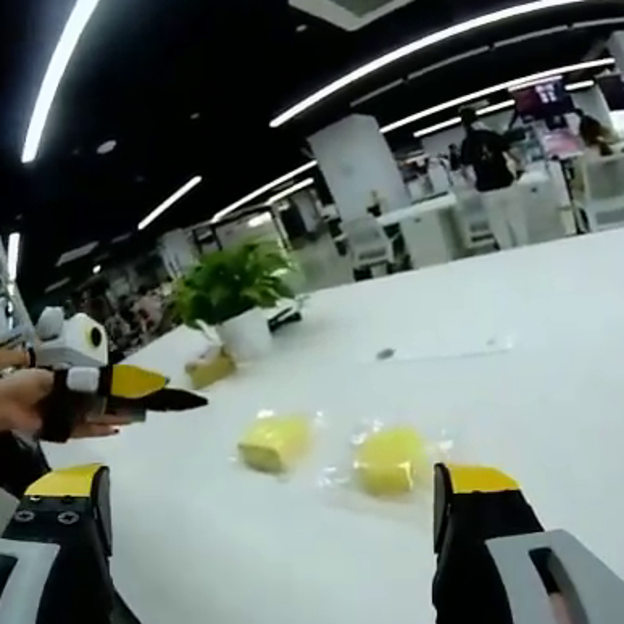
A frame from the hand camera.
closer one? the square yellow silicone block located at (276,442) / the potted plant square yellow silicone block
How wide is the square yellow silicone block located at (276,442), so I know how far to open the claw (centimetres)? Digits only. 10.0
